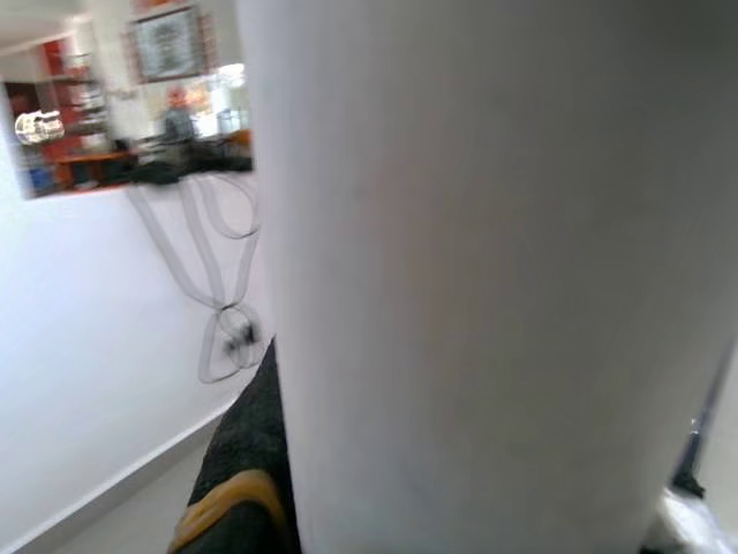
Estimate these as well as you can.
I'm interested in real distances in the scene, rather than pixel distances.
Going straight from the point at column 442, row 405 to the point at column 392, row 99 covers 3.4 centimeters.
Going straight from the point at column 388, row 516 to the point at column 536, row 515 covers 1.9 centimeters.
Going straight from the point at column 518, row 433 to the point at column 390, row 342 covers 1.9 centimeters.
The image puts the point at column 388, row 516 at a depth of 6.2 centimeters.
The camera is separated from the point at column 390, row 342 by 5.2 centimeters.
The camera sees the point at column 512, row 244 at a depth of 4.6 centimeters.
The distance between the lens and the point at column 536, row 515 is 6.0 centimeters.
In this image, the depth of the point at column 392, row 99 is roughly 4.3 centimeters.
